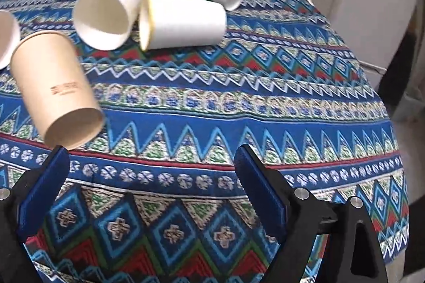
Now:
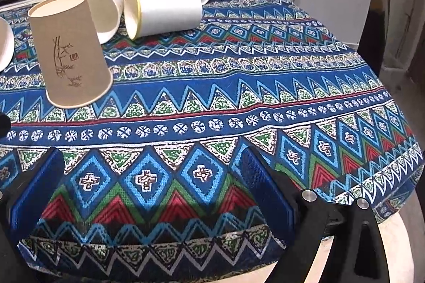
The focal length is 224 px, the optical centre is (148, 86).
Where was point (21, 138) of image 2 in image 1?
[13, 155]
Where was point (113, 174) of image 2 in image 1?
[89, 216]
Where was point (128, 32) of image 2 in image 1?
[140, 39]
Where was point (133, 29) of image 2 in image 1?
[145, 39]
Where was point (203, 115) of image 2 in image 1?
[194, 167]
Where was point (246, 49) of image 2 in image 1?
[264, 82]
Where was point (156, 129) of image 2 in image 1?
[141, 176]
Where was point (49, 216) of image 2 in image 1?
[28, 242]
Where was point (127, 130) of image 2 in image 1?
[112, 171]
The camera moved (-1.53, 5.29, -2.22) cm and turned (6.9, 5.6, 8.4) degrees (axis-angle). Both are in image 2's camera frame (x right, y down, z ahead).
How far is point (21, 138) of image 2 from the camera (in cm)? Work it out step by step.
In image 1: (13, 155)
Lens distortion: too large to triangulate
Depth ≈ 16.5 cm
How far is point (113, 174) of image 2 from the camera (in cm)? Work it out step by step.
In image 1: (89, 216)
Lens distortion: too large to triangulate
Depth ≈ 13.9 cm
